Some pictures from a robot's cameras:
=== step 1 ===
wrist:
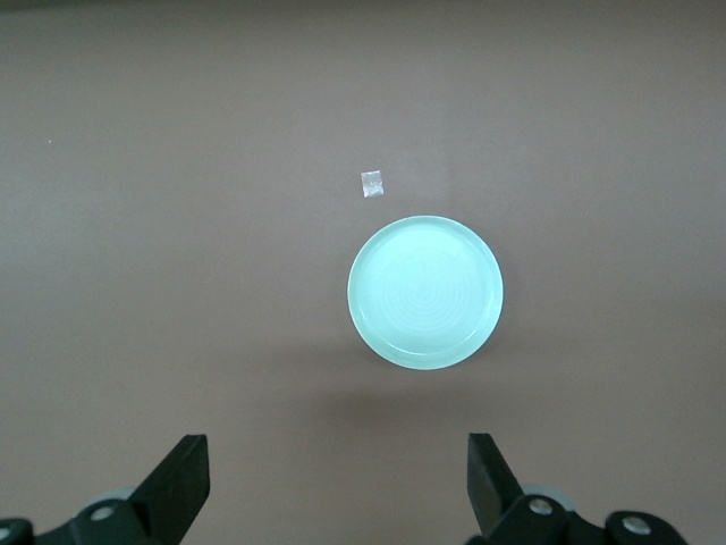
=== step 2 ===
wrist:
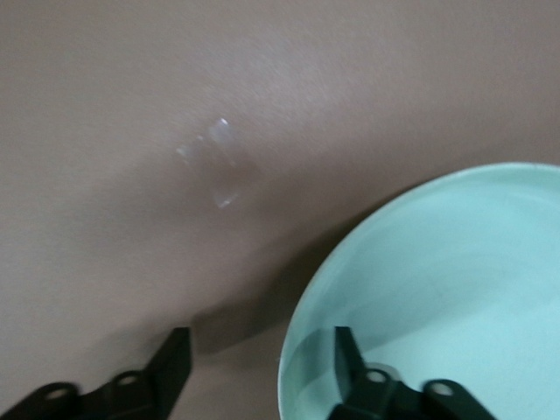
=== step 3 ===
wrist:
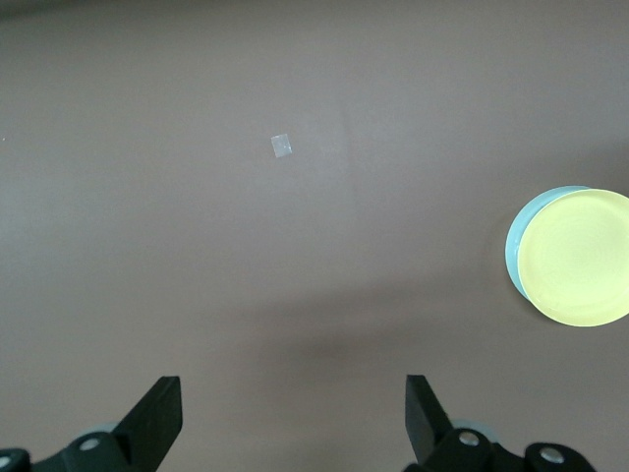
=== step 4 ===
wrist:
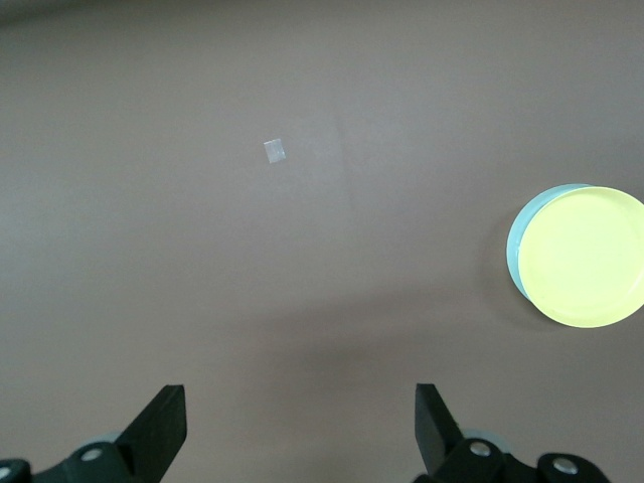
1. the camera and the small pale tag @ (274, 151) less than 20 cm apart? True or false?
False.
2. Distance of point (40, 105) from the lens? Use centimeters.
55.5
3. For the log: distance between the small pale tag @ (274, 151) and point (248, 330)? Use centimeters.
26.2
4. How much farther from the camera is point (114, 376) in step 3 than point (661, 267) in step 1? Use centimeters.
8.3
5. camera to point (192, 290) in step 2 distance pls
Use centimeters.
14.9
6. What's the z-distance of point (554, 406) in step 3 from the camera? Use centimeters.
56.1
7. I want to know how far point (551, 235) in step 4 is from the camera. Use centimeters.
52.2
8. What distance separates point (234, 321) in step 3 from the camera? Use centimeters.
57.4
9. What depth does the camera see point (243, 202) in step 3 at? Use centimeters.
55.4
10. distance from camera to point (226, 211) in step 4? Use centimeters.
55.7
